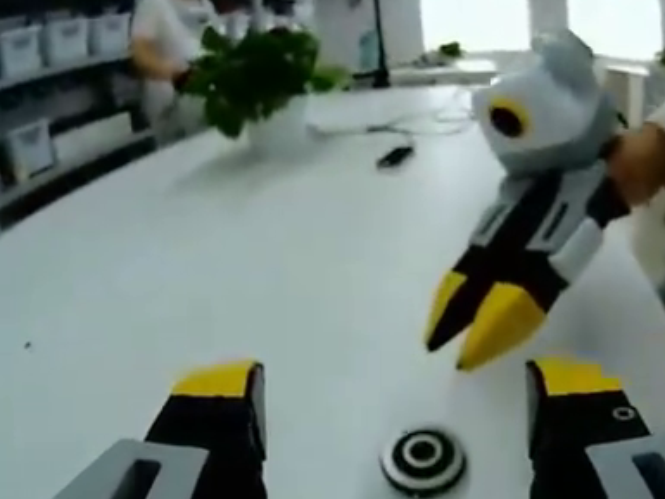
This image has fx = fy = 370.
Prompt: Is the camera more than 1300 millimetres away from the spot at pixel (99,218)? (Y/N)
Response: N

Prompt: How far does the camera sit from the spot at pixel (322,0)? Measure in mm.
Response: 4312 millimetres

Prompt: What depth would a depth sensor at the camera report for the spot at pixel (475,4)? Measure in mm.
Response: 3841 millimetres

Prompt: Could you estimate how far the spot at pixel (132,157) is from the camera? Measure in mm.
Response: 2465 millimetres

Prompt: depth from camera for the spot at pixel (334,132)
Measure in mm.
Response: 922 millimetres

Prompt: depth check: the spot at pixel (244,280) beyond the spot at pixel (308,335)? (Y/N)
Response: Y

